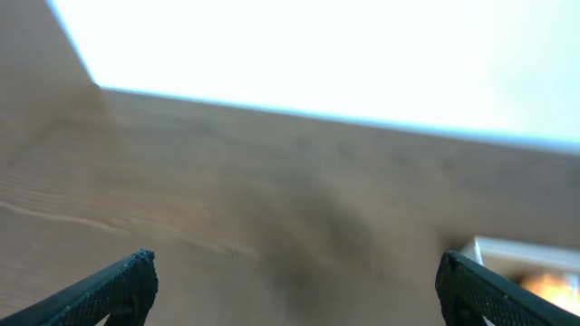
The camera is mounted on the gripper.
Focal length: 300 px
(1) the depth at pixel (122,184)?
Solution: That's 52.8 cm.
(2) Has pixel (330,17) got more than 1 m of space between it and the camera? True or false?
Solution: False.
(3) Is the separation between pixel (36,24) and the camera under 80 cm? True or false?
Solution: True.
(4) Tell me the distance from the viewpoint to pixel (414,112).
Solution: About 60.1 cm from the camera.
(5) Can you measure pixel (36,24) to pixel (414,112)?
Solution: About 74.0 cm, straight-line.
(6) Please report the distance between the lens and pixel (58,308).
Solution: It's 6.2 cm away.
